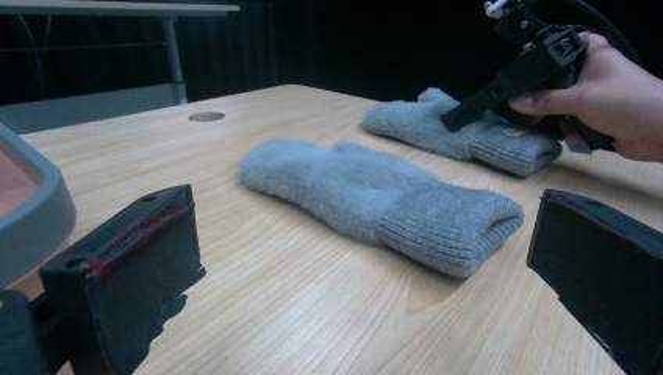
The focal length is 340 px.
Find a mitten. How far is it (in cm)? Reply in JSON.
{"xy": [383, 202], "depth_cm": 22.9}
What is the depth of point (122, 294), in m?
0.06
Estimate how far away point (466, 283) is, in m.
0.20
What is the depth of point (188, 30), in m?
1.69
